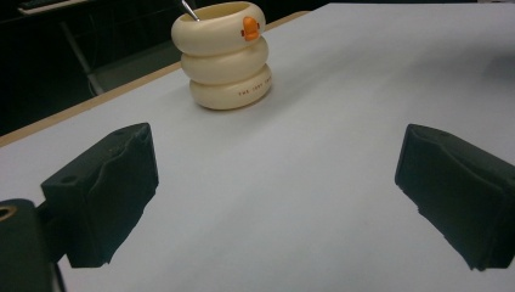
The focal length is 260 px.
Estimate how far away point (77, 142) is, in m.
0.305
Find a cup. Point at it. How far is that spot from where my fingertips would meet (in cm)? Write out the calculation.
Where the fingertips would meet: at (281, 161), depth ≈ 11.2 cm
Cup: at (222, 55), depth ≈ 26.6 cm
Forward = object depth − fingertip depth = 26.6 − 11.2 = 15.4 cm
Right of the fingertips ≈ -4.5 cm
Down from the fingertips ≈ -9.8 cm
Total distance = √(forward² + right² + down²) = √(15.4² + (-4.5)² + (-9.8)²) = 18.8 cm
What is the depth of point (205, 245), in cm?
17.1
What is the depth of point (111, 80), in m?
1.599
